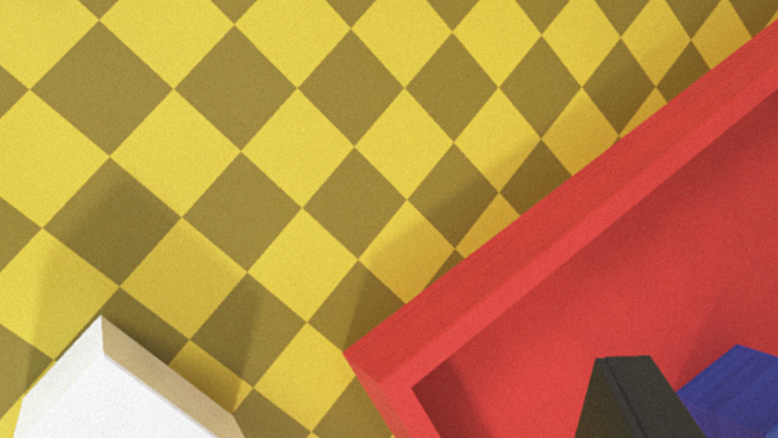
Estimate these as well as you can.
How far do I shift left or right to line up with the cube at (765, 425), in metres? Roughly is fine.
0.17 metres to the right

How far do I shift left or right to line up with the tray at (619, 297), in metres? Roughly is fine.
0.12 metres to the right

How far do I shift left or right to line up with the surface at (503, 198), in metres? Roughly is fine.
0.07 metres to the right

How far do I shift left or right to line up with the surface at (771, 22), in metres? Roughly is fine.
0.20 metres to the right

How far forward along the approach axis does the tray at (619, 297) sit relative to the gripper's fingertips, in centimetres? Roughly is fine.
13 centimetres

